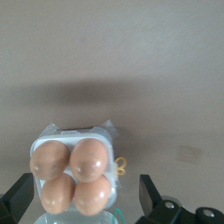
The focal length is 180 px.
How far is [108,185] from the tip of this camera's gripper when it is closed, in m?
0.06

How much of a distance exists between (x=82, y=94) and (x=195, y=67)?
0.14 metres

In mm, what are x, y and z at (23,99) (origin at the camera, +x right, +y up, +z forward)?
(-119, 17, 234)

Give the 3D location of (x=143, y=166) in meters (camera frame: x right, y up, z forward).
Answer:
(0.042, -0.075, 0.251)

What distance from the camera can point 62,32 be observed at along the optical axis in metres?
0.21

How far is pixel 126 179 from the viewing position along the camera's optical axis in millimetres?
258

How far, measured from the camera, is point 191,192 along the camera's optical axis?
258 millimetres

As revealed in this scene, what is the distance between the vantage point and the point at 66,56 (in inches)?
8.64

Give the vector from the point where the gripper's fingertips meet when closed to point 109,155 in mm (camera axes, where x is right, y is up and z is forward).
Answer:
(18, 10, 50)

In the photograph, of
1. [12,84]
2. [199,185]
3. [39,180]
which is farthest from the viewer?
[199,185]

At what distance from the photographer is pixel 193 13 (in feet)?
0.67

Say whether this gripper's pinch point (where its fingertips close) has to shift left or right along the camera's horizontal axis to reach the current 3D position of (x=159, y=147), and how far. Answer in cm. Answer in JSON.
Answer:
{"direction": "right", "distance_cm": 8.4}

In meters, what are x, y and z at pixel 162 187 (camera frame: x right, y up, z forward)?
(0.070, -0.107, 0.258)

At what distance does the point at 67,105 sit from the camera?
0.769ft

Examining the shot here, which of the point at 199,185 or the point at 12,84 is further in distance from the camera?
the point at 199,185

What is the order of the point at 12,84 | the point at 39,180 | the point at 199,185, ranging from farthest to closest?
the point at 199,185 → the point at 12,84 → the point at 39,180

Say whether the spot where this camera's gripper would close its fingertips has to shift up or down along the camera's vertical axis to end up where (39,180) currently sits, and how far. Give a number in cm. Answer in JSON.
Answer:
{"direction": "down", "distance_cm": 2.1}

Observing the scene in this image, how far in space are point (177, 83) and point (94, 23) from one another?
0.12 meters

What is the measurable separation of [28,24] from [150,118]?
7.49 inches

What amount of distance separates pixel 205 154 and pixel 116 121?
0.12 m

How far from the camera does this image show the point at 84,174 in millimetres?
186

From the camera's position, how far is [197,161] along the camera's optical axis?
24.6cm

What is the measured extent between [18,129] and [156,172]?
0.20 m

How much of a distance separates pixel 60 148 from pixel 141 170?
0.387ft

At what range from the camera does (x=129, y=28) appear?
0.21 metres

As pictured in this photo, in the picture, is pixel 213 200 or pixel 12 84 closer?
pixel 12 84

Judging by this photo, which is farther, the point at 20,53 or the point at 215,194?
the point at 215,194
